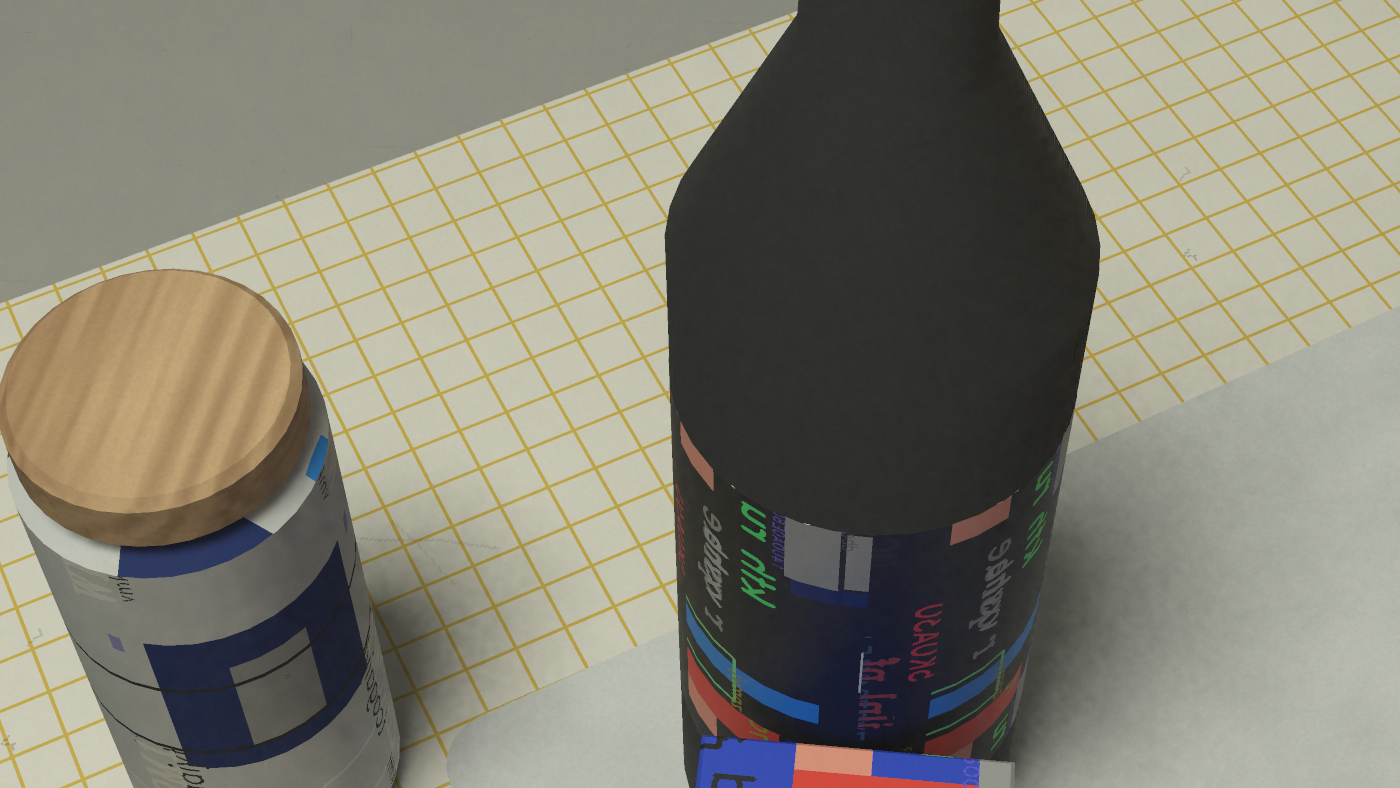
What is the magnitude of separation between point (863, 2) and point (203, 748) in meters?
0.232

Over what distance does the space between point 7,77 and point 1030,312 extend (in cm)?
169.8

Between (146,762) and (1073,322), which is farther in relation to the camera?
(146,762)

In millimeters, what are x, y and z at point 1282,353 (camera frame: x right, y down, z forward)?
(152, -11, 655)

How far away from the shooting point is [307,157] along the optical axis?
1931 millimetres

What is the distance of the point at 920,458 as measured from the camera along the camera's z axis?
42.6cm

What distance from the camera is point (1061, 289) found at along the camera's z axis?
1.378ft

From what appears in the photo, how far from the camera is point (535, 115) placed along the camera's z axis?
70.8 cm

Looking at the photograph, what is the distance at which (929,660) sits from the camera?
48.4cm

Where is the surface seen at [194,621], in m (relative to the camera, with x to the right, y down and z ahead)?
(-0.096, 0.043, 0.476)

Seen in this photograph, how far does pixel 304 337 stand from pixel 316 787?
15.8 cm

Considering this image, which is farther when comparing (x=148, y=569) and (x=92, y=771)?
(x=92, y=771)

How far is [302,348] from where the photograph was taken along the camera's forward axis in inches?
25.98

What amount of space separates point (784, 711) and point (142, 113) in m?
1.551

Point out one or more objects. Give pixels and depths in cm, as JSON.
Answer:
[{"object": "jar", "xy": [199, 536], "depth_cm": 45.9}]

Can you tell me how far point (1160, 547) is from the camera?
620 millimetres

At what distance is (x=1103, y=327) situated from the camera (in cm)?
66.1
